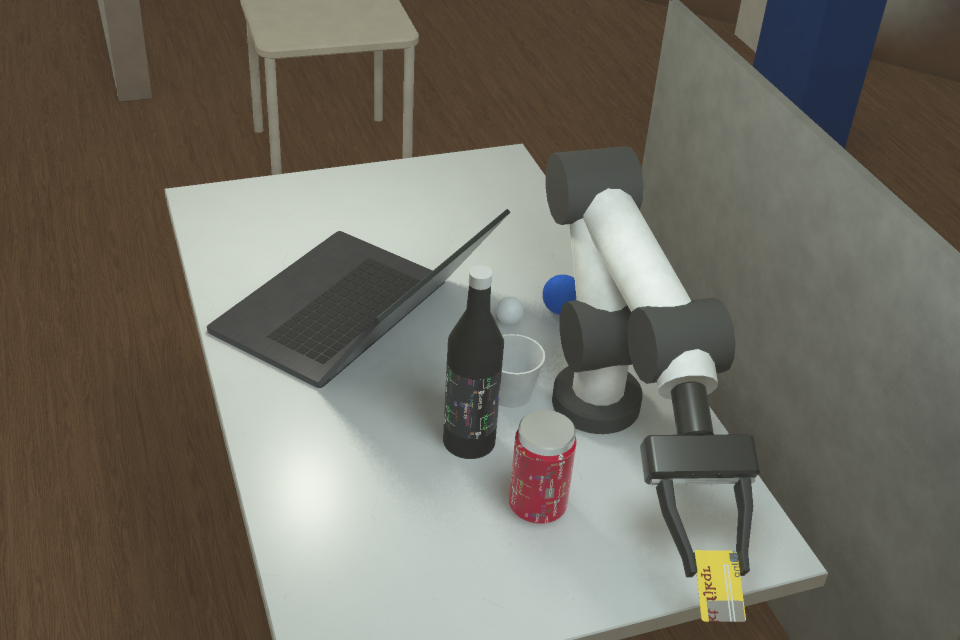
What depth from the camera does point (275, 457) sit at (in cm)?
163.9

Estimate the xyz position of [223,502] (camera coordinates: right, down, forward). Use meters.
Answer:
(-0.534, 0.380, 2.430)

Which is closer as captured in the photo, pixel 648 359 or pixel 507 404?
pixel 648 359

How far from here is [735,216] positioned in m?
2.18

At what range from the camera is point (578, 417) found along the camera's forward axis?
5.568ft

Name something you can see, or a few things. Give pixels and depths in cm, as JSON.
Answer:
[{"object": "ball", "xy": [509, 310], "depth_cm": 187.1}, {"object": "cup", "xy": [519, 361], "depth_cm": 177.4}]

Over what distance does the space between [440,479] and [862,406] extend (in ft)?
2.40

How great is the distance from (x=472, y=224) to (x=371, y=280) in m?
0.26

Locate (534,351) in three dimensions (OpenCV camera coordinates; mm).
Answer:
(82, 47, 1750)

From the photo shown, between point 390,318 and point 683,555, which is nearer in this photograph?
point 683,555

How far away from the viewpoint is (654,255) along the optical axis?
1566 millimetres

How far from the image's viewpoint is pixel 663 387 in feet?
4.97

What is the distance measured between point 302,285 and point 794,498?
97.3 cm

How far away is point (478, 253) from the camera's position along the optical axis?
6.735 ft

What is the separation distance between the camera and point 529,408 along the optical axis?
1747 mm

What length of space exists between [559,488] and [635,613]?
185 millimetres

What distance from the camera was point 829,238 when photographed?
74.92 inches

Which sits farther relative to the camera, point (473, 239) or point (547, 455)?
point (473, 239)
